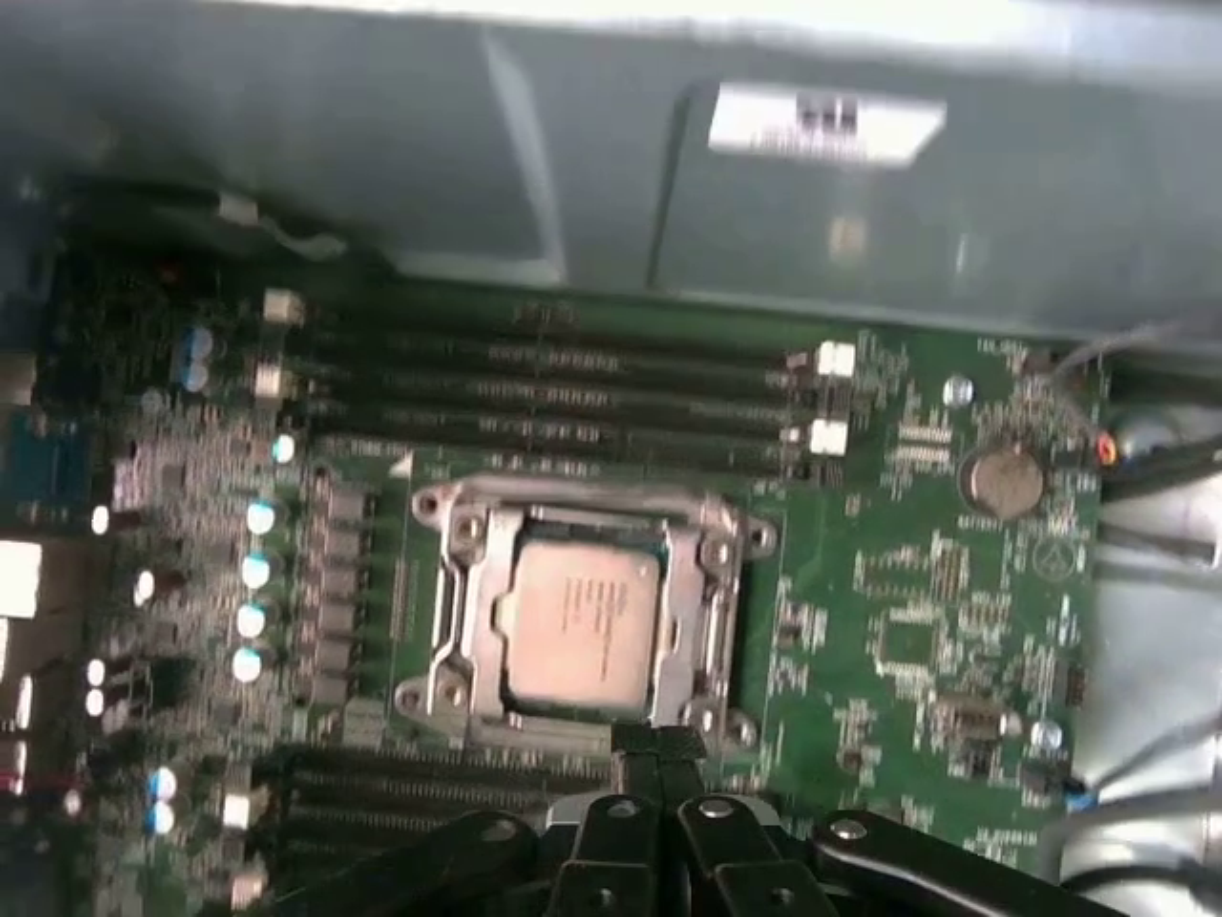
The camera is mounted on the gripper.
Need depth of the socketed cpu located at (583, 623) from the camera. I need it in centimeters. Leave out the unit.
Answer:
21.1
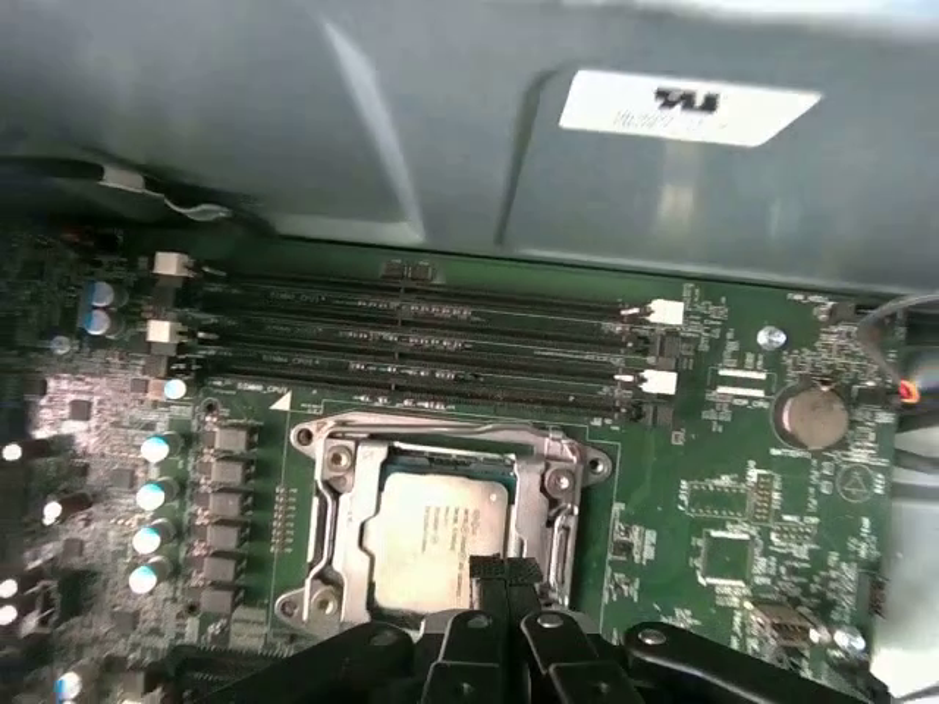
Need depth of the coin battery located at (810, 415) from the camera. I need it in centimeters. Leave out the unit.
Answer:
18.4
